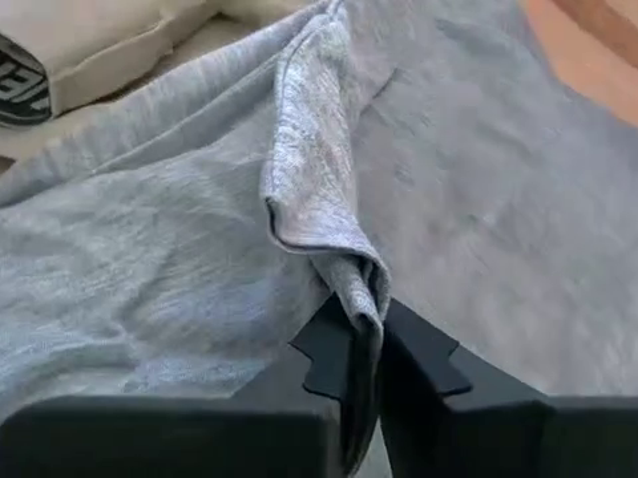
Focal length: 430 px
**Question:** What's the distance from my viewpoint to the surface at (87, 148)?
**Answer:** 14.9 cm

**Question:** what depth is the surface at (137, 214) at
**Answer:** 14.3 cm

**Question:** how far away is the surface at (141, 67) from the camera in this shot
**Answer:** 18.0 cm

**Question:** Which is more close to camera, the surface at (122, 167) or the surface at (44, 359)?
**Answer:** the surface at (44, 359)

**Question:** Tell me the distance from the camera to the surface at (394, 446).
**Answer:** 8.0 cm

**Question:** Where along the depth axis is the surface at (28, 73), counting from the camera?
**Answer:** 17.9 cm

